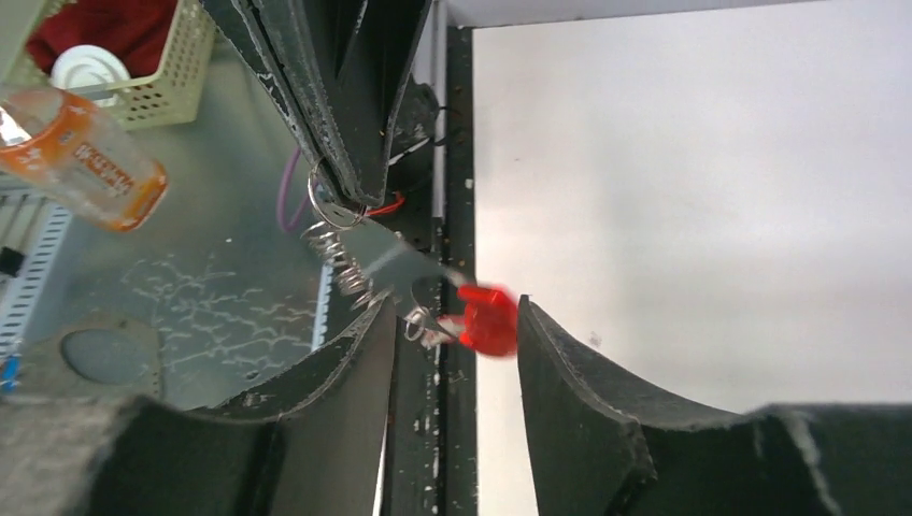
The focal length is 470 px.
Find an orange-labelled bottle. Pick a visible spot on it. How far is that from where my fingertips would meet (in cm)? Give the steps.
Where the fingertips would meet: pixel (454, 310), depth ≈ 14.9 cm
Orange-labelled bottle: pixel (80, 145), depth ≈ 45.1 cm
Forward = object depth - fingertip depth = 45.1 - 14.9 = 30.2 cm
Right of the fingertips ≈ -37.2 cm
Down from the fingertips ≈ -12.7 cm
Straight-line distance = √(forward² + right² + down²) = √(30.2² + (-37.2)² + (-12.7)²) = 49.6 cm
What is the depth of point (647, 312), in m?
0.449
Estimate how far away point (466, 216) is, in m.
0.519
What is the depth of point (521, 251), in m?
0.491
